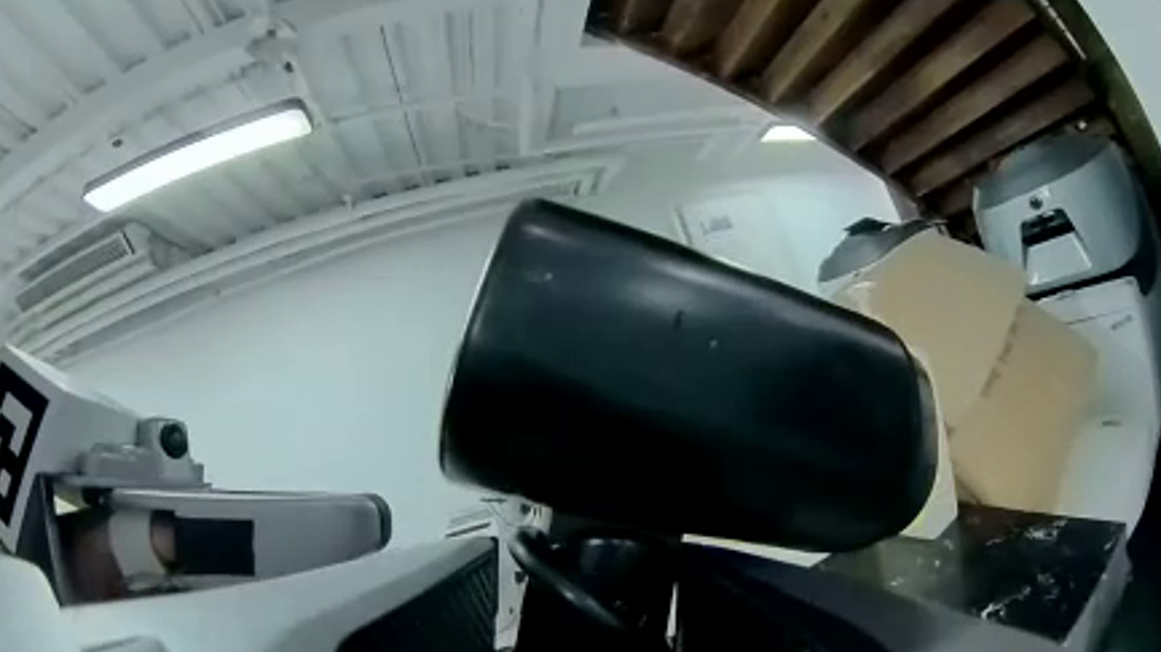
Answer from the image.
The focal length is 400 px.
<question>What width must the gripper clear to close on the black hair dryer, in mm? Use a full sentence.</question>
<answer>Width-wise, the black hair dryer comes in at 57 mm.</answer>
